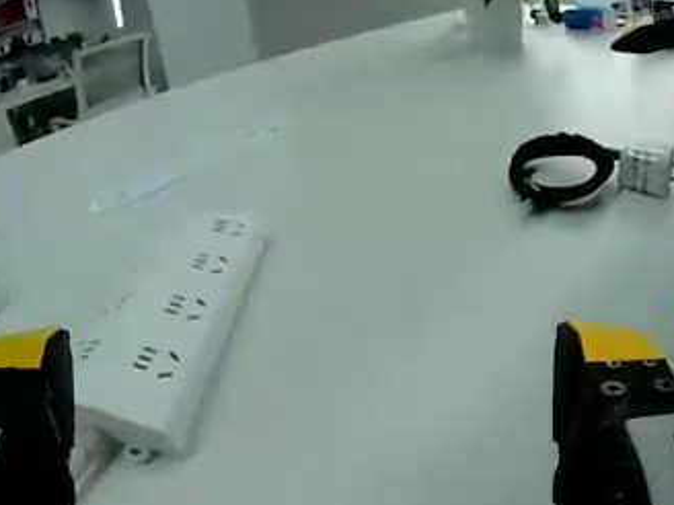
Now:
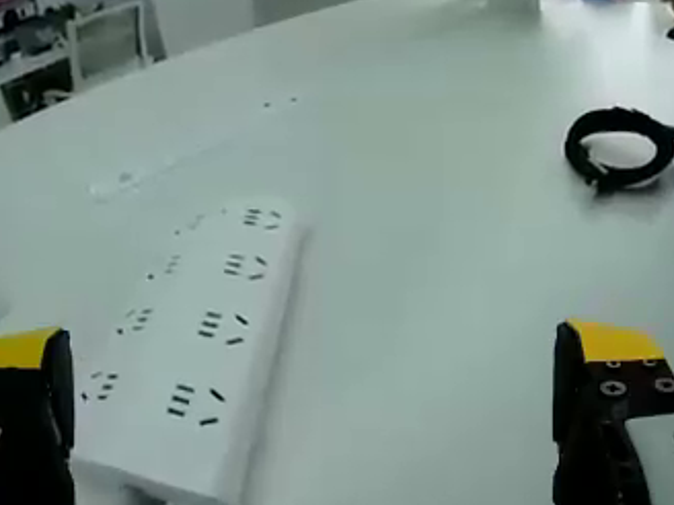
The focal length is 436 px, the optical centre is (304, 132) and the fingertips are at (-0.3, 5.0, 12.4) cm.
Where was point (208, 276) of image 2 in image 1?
[178, 269]
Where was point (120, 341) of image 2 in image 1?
[104, 318]
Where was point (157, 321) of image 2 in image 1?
[133, 302]
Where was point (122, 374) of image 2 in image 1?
[102, 340]
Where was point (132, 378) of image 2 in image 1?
[109, 343]
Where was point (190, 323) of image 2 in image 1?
[159, 303]
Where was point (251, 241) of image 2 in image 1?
[217, 244]
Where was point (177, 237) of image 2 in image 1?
[158, 242]
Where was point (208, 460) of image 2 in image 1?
[161, 404]
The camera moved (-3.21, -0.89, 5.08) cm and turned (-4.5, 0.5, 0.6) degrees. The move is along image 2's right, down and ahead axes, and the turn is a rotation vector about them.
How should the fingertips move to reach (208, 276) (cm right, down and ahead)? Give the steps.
Same point in image 1: (178, 269)
Lens distortion: small
Corrected for the turn = (178, 269) rotated by (4.5, -0.5, -0.6) degrees = (178, 234)
Shift in y = 234 − 276 = -42 px
Pixels from centre = 234 − 132 = 102 px
Depth = (focal length × move down − pixels from centre × move ahead) / shift = (436 × (-0.89) − 102 × 5.08) / (-42) = (-388.04 − 518.16) / (-42) = -906.2 / (-42) = 21.6 cm
Right of the camera ≈ -5.1 cm
Down from the camera ≈ 7.5 cm
From the fingertips = (right, down, depth) − fingertips = (-5.1, 7.5, 21.6) − (-0.3, 5.0, 12.4) = (-4.8, 2.5, 9.2) cm
Between the fingers? no
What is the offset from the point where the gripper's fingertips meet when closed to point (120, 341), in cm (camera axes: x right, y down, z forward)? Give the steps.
Same point in image 1: (104, 318)
Lens distortion: large, but it mostly cancels out here
Corrected for the turn = (104, 318) rotated by (4.5, -0.5, -0.6) degrees = (107, 281)
Shift in y = 281 − 341 = -60 px
Pixels from centre = 281 − 132 = 149 px
Depth = (focal length × move down − pixels from centre × move ahead) / shift = (436 × (-0.89) − 149 × 5.08) / (-60) = (-388.04 − 756.92) / (-60) = -1144.96 / (-60) = 19.1 cm
Right of the camera ≈ -9.4 cm
Down from the camera ≈ 10.8 cm
From the fingertips = (right, down, depth) − fingertips = (-9.4, 10.8, 19.1) − (-0.3, 5.0, 12.4) = (-9.1, 5.8, 6.7) cm
Between the fingers? no
